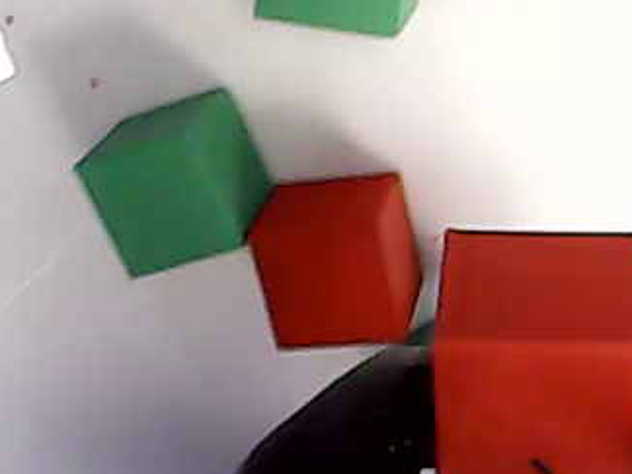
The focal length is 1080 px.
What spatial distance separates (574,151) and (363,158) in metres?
0.036

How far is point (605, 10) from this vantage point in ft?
0.541

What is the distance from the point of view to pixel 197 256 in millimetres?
171

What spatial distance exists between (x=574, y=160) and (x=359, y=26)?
47 millimetres

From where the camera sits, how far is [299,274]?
6.74 inches

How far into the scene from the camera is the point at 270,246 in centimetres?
17.0

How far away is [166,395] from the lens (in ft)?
0.706

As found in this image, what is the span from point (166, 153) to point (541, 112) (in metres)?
0.062

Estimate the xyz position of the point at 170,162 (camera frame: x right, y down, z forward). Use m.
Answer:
(-0.023, -0.011, 0.163)

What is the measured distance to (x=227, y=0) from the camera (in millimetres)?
177

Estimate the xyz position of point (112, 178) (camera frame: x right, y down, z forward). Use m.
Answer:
(-0.033, -0.009, 0.166)

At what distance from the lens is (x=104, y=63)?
186 mm

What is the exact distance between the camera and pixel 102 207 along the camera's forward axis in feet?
0.554

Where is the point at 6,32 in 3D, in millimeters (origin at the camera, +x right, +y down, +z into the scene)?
(-60, -37, 188)

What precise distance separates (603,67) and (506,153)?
2.2cm

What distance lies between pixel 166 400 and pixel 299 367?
3.1 centimetres

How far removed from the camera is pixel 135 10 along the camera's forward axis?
7.13 inches

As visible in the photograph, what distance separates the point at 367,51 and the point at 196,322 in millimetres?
65
